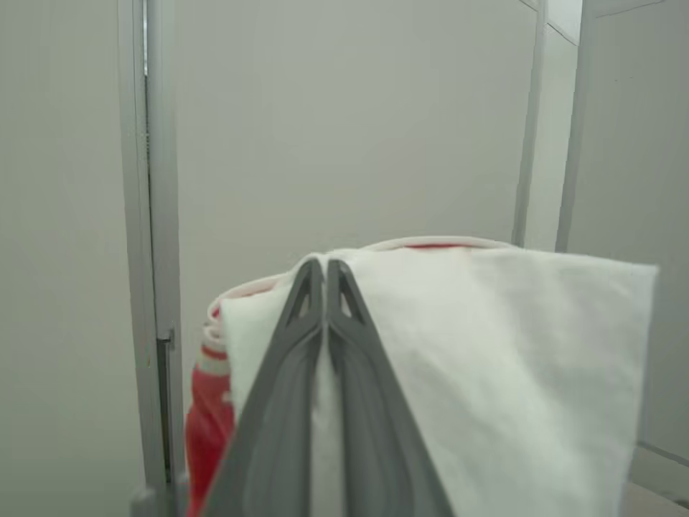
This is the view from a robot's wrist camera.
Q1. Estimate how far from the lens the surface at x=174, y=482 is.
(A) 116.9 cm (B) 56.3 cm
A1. B

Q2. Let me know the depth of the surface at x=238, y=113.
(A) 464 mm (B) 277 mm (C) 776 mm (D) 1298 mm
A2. A

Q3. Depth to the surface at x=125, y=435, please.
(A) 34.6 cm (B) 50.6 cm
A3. B

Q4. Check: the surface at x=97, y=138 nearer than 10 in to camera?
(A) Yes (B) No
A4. B

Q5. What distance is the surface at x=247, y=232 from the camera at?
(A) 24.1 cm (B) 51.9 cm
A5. B

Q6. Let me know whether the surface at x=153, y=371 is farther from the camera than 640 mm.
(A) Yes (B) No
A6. B

